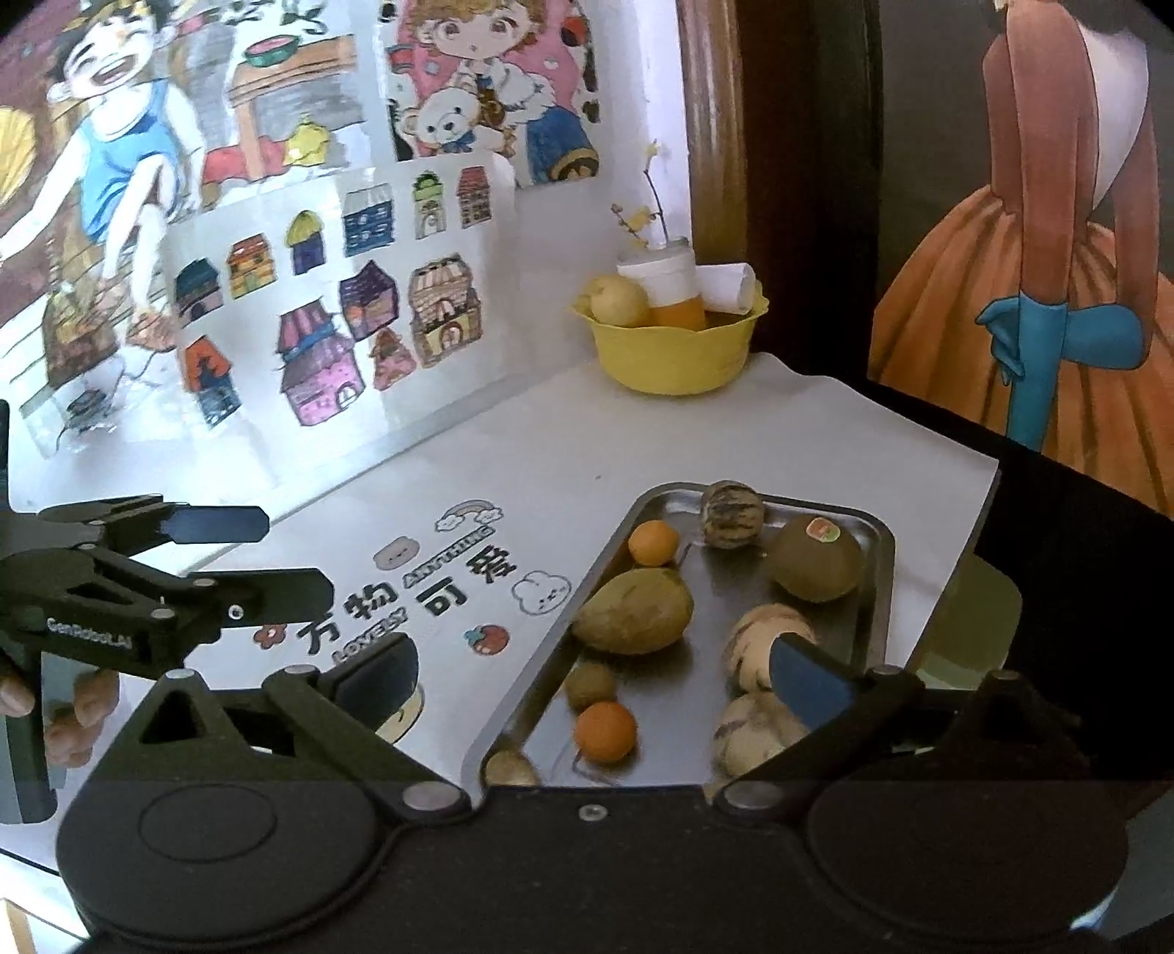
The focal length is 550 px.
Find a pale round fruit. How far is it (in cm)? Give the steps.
Pixel: (617, 299)
Edges: (590, 300), (648, 300)
Span in the image = 648 - 590 = 58 px
Physical span: about 5.6 cm
Distance = focal length * physical span / span in the image = 550 * 5.6 / 58 = 53.1 cm
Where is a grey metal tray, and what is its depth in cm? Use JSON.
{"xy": [679, 690], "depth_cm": 31.5}
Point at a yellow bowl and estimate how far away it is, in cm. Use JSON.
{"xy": [674, 362], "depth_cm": 53.4}
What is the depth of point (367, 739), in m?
0.066
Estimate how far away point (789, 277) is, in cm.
67.6
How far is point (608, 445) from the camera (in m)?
0.532
